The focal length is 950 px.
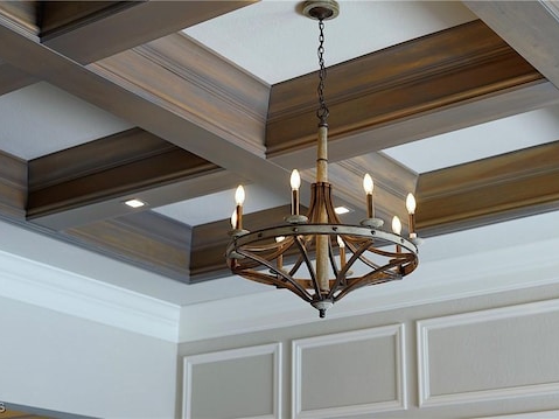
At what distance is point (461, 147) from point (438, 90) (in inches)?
31.9

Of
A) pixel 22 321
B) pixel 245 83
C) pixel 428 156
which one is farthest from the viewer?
pixel 22 321

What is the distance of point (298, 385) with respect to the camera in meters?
4.96

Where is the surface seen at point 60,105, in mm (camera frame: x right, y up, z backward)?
(-813, 385, -3538)

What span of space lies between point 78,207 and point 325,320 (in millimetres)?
1607

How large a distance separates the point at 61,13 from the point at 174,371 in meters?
3.20

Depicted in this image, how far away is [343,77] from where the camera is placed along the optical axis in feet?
10.8

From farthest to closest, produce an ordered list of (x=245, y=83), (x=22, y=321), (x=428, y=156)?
(x=22, y=321)
(x=428, y=156)
(x=245, y=83)

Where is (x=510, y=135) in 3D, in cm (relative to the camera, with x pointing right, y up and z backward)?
(91, 29, -372)

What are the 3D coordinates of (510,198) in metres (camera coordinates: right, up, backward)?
(0.97, 0.04, -3.94)

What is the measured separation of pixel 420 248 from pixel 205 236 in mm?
1132

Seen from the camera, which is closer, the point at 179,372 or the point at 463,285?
the point at 463,285

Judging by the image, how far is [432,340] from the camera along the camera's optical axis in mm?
4576

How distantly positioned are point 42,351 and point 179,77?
2197 millimetres

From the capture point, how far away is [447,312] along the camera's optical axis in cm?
458

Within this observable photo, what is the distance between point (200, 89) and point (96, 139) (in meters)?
0.86

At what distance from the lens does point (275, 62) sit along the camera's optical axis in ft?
10.6

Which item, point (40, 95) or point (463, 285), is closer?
point (40, 95)

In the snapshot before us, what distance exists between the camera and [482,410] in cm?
432

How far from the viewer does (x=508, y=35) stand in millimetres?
2557

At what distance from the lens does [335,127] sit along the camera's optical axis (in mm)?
3302

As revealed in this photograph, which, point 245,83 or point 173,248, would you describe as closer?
point 245,83

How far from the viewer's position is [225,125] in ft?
10.7
